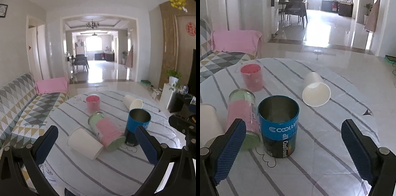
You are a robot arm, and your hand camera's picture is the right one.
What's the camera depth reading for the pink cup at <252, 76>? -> ~38.8cm
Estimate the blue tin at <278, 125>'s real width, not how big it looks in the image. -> ~5.8cm
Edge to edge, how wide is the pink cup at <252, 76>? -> ~5.4cm
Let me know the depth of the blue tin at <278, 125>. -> ~20.5cm
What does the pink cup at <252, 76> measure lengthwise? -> ~8.6cm
